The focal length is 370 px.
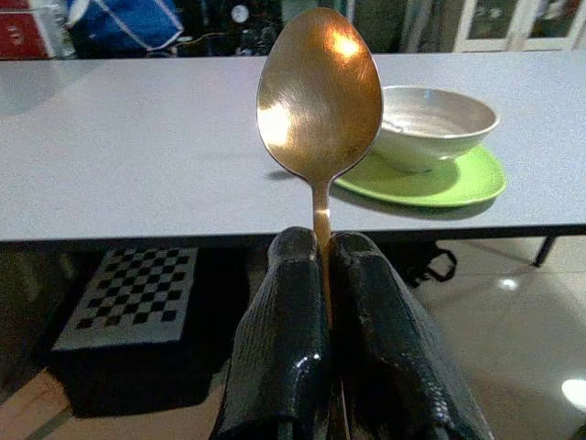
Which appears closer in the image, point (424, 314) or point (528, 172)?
point (424, 314)

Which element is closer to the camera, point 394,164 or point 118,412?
point 394,164

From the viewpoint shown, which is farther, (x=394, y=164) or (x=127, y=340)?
(x=127, y=340)

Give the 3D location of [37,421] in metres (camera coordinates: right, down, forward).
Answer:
(-0.587, 0.467, 0.843)

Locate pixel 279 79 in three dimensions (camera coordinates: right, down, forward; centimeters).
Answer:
(-0.5, -4.7, 12.7)

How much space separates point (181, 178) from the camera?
39.3 cm

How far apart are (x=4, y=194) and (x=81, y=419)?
2.320 ft

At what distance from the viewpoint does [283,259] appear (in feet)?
0.256

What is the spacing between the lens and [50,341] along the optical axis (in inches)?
30.24

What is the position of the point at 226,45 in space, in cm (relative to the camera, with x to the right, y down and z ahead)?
(-20.6, -51.8, 112.3)

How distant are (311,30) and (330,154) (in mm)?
44

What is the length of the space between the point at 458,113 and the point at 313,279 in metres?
0.407

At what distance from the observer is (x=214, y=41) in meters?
1.109

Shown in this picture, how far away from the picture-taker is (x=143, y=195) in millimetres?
367

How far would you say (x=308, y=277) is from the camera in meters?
0.071

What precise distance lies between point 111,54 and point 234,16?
366 mm

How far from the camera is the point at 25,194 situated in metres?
0.369

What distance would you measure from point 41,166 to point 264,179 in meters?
0.258

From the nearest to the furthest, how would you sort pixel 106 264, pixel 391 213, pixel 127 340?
pixel 391 213 → pixel 127 340 → pixel 106 264

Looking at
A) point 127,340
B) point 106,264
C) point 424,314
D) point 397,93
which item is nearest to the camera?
point 424,314

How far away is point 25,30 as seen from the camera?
0.863 meters

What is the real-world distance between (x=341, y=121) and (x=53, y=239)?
29.3cm

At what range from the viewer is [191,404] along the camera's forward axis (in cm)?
86.0
